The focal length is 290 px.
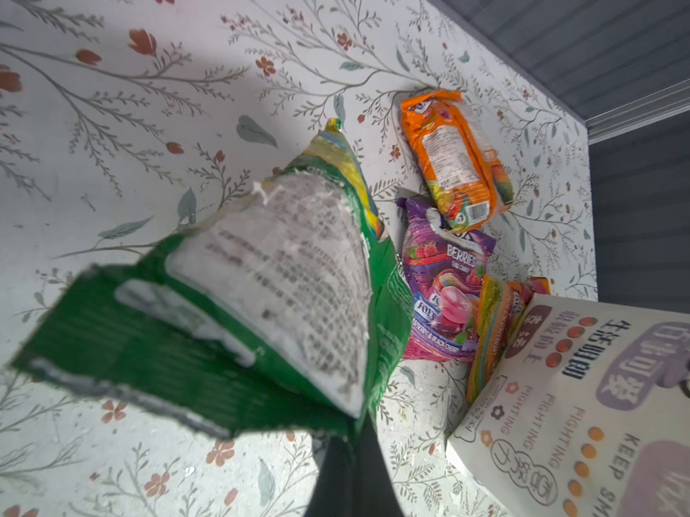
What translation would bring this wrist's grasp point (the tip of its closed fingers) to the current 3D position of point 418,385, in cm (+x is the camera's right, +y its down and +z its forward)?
(7.2, 6.8, 19.5)

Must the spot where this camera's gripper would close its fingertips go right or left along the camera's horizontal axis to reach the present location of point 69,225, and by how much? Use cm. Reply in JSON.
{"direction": "left", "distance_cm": 15.5}

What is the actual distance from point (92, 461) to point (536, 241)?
1.725 feet

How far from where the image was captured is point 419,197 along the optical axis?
1.011ft

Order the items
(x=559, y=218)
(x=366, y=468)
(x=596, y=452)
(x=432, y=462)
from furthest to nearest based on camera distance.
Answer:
(x=559, y=218) > (x=432, y=462) > (x=596, y=452) > (x=366, y=468)

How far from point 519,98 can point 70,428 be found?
59.3cm

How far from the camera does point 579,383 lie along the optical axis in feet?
0.712

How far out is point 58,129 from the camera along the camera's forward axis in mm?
166

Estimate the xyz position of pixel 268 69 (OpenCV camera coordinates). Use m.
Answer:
(-0.061, -0.141, 0.233)

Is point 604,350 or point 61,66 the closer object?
point 61,66

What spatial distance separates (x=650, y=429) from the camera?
169 millimetres

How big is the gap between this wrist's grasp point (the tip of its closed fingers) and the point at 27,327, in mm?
177

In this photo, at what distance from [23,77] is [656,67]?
79.5 centimetres

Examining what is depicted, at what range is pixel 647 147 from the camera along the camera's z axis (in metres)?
0.560

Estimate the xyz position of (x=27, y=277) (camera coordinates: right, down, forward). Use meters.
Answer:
(-0.166, 0.009, 0.156)

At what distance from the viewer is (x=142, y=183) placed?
7.27 inches

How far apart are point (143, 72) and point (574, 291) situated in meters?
0.624

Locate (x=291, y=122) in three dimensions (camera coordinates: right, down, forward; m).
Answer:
(-0.043, -0.105, 0.240)

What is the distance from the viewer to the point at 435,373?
0.303m

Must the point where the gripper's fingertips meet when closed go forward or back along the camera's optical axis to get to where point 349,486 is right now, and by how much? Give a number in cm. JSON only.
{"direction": "back", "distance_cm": 3.0}

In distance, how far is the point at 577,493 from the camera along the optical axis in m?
0.178

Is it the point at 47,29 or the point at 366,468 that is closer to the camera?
the point at 366,468

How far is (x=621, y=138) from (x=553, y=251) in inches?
14.23

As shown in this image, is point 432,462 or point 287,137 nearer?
point 287,137

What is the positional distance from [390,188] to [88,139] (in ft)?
0.750

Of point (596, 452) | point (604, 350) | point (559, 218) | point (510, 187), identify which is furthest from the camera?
point (559, 218)

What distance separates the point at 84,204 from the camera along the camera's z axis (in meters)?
0.169
